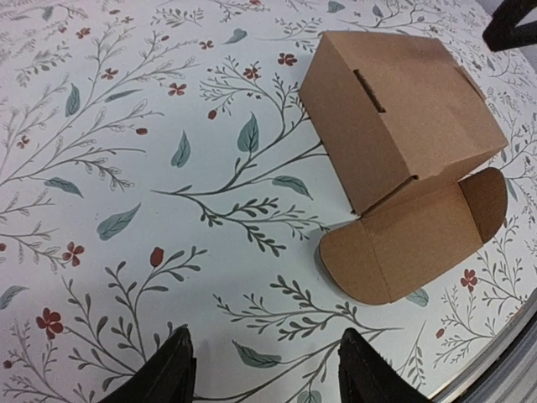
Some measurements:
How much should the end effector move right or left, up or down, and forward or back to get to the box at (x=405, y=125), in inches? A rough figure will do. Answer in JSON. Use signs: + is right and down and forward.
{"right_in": 3, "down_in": -3, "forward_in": 3}
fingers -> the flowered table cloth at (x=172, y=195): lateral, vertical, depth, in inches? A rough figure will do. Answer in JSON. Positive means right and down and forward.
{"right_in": -2, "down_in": -1, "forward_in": 3}
